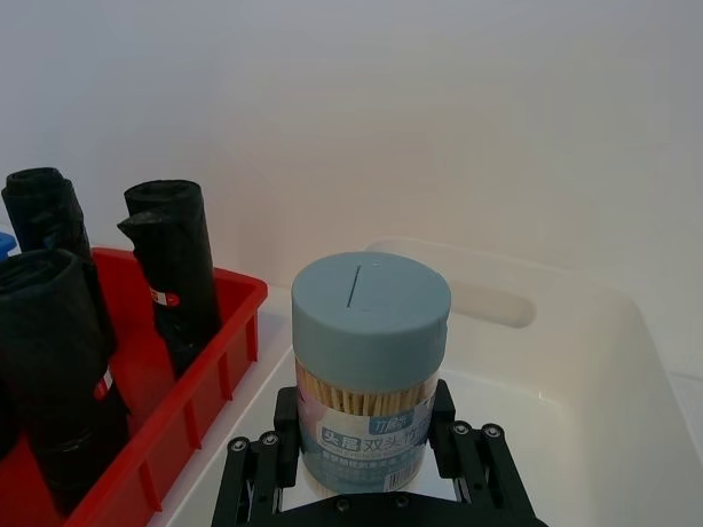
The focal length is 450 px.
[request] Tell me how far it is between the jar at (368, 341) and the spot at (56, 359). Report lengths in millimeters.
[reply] 175 mm
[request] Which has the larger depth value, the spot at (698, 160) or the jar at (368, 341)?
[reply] the spot at (698, 160)
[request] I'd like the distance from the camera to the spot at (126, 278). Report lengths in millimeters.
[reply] 405 mm
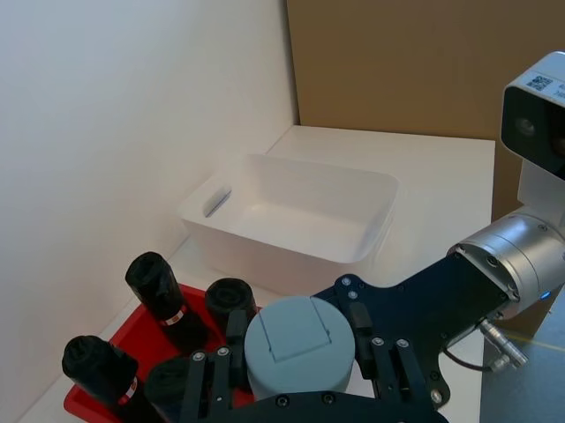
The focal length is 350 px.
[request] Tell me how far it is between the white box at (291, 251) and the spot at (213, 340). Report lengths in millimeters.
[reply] 165 mm
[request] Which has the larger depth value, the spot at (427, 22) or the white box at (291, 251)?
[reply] the spot at (427, 22)
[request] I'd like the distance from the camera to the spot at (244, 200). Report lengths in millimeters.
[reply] 667 mm
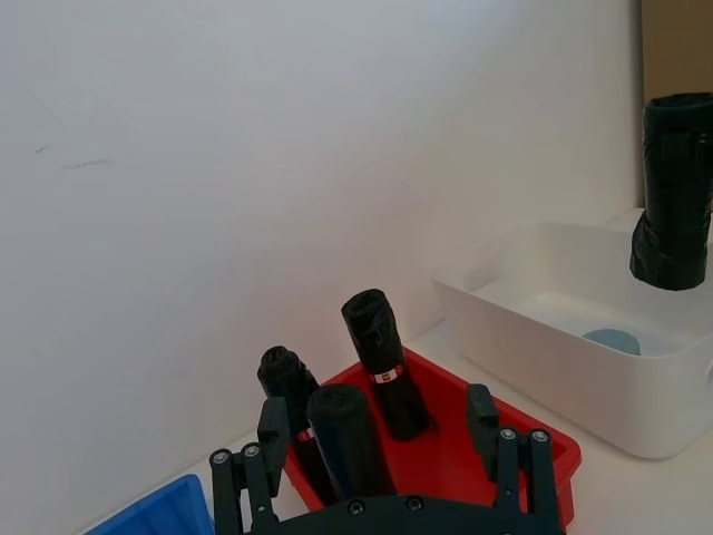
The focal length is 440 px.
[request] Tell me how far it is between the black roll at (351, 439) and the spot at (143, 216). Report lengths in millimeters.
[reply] 311 mm
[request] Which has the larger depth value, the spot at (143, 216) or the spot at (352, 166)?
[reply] the spot at (352, 166)
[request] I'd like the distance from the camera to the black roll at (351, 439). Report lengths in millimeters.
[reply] 278 mm
